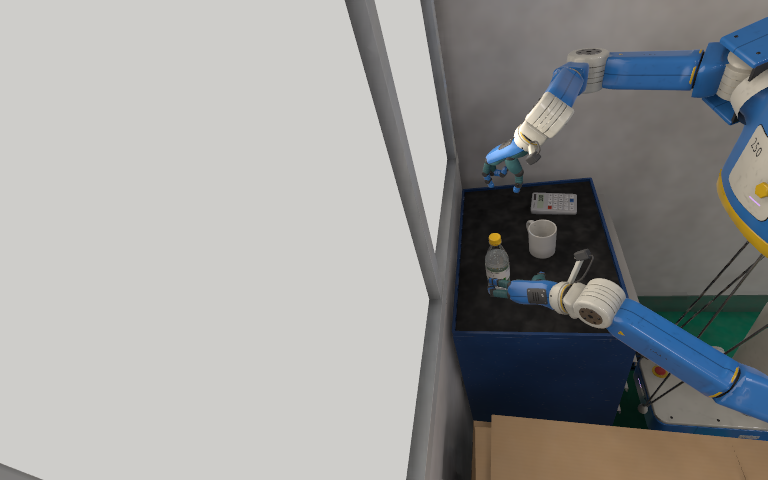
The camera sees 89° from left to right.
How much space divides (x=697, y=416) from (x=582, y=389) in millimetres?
462

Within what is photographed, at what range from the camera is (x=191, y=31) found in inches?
9.32

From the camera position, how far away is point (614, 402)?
3.942ft

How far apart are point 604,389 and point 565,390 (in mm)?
106

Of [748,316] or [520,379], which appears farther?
[748,316]

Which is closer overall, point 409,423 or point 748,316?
point 409,423

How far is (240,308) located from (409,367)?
0.47m

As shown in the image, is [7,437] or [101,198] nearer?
[7,437]

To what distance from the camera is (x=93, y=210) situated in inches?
6.89

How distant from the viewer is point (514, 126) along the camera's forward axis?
55.50 inches

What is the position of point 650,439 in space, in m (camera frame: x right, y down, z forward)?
(0.542, 0.406, 0.802)

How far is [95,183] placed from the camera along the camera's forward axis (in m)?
0.18

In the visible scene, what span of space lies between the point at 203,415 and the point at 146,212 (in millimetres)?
121

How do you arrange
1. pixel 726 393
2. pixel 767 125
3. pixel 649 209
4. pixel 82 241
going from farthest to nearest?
pixel 649 209 → pixel 767 125 → pixel 726 393 → pixel 82 241

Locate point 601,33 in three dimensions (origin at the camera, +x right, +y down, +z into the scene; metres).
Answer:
(0.640, -0.608, 1.160)

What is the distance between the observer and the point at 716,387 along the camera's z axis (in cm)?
63.3

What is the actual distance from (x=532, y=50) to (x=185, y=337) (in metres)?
1.32

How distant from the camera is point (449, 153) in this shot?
4.025ft

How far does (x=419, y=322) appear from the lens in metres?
0.76

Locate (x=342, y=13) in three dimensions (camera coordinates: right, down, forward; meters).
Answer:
(-0.049, -0.269, 0.469)

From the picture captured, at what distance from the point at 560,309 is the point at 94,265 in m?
0.79

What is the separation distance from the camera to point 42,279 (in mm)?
155

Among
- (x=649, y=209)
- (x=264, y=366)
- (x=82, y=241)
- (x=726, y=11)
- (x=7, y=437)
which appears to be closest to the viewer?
(x=7, y=437)
